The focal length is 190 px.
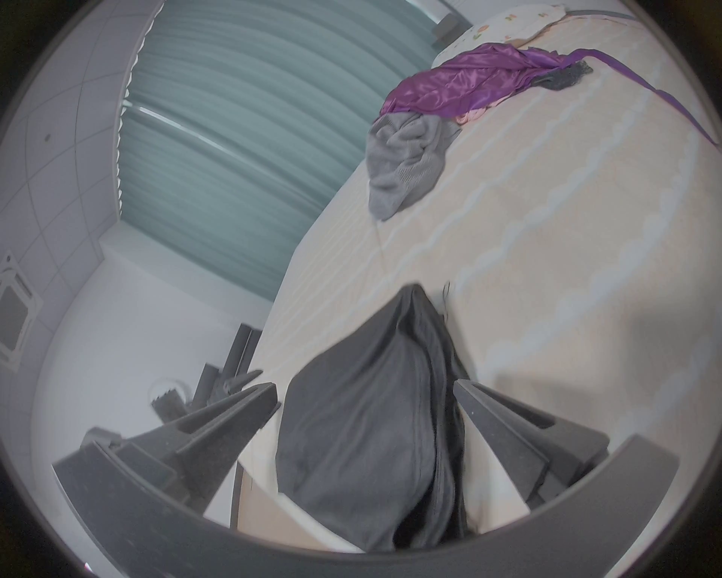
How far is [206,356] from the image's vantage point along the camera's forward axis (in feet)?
6.21

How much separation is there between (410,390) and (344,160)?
1599mm

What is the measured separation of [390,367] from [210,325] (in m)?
2.76

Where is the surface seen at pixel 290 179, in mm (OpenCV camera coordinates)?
(-574, -901, 1424)

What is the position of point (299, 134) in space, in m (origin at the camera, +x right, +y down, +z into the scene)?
(-0.448, -1.133, 1.161)

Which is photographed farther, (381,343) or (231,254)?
(231,254)

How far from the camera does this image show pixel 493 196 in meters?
0.16

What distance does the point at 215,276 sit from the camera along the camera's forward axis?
2228 mm

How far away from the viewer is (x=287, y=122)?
108.7 centimetres

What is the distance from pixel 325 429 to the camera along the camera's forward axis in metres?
0.18

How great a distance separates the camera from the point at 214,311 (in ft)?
6.80

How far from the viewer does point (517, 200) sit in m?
0.14

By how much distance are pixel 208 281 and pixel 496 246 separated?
2.88m

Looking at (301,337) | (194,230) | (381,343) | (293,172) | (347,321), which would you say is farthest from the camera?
(194,230)

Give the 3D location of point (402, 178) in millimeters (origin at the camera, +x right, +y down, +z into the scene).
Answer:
(60, -161, 257)

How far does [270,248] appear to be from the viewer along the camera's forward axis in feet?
6.43

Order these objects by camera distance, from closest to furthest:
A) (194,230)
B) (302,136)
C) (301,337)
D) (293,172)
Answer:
(301,337), (302,136), (293,172), (194,230)

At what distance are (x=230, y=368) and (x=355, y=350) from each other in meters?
2.36

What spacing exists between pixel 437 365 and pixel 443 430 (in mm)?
45

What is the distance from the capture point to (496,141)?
0.18 meters

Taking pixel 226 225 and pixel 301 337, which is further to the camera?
pixel 226 225

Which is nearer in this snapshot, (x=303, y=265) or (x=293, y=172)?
(x=303, y=265)

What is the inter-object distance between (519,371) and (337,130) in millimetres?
1613
